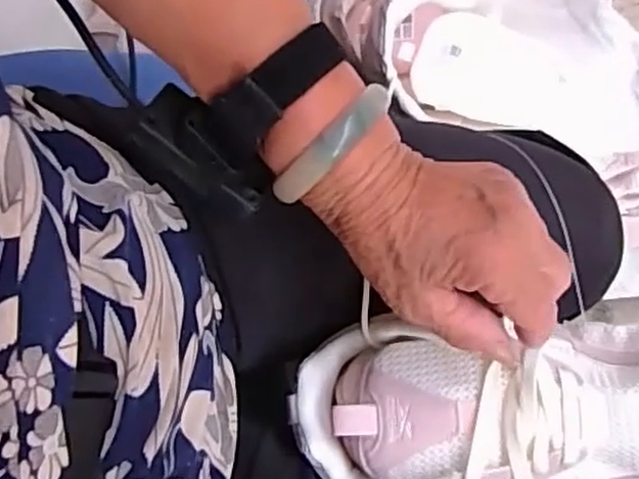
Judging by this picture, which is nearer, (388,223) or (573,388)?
(388,223)

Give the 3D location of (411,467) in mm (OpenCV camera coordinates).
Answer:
(46, 115, 364)

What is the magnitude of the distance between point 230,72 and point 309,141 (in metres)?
0.043

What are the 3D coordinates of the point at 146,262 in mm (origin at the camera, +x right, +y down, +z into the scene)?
(-81, 11, 336)

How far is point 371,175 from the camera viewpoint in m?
0.305

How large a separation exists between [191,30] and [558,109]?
36.8cm

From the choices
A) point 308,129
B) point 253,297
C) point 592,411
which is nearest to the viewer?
point 308,129

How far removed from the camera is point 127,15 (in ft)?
0.965

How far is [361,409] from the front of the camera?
0.371 meters

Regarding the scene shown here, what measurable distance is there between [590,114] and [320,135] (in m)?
0.335

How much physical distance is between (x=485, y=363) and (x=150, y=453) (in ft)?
0.565

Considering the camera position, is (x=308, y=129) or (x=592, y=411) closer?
(x=308, y=129)

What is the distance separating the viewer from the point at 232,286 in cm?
41.9

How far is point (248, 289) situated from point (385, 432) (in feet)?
0.375

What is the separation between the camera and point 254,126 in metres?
0.299

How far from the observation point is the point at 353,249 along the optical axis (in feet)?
1.032

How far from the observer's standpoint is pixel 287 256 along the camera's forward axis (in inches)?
15.75

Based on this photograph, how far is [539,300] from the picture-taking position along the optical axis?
1.009 feet

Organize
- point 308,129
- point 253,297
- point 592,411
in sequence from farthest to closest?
point 253,297 → point 592,411 → point 308,129

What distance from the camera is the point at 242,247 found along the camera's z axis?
1.322ft

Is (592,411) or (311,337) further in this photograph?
(311,337)

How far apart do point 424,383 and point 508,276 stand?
0.317 ft

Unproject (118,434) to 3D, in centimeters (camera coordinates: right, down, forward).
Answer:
(-8.4, 8.1, 29.8)
